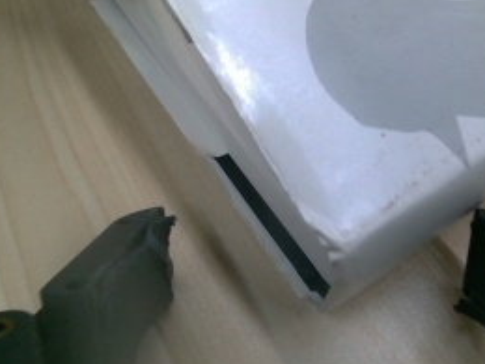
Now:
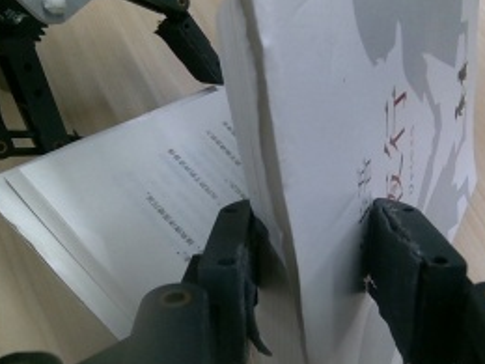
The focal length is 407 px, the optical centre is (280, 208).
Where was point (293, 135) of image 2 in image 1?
moved
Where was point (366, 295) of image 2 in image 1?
moved
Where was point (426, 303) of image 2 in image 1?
on the gripper
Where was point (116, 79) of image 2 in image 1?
out of view
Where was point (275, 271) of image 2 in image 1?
moved
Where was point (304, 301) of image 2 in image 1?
moved
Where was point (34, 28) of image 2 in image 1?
moved
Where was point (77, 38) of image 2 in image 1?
out of view
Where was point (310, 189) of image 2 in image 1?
moved
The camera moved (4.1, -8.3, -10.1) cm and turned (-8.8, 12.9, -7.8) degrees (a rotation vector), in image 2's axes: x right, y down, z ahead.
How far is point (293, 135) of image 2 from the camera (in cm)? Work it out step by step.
Match in image 1: it moved, so can't triangulate
Estimated depth ≈ 8.0 cm
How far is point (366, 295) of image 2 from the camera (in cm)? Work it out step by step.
Match in image 1: it moved, so can't triangulate
Estimated depth ≈ 12.5 cm
